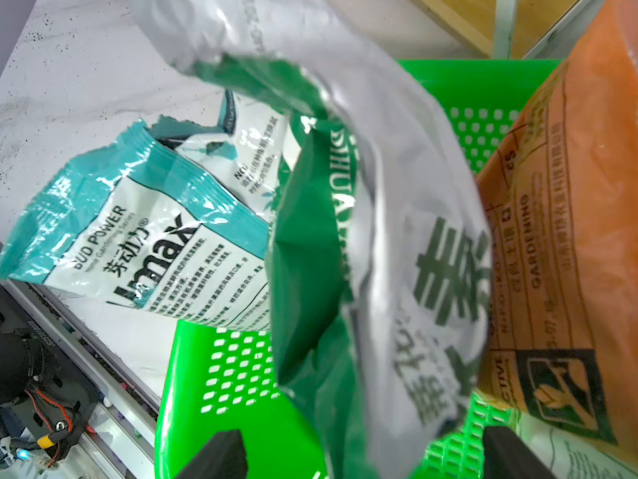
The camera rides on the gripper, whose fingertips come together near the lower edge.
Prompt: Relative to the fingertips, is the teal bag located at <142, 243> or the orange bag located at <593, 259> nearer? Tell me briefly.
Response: It's the orange bag that's closer.

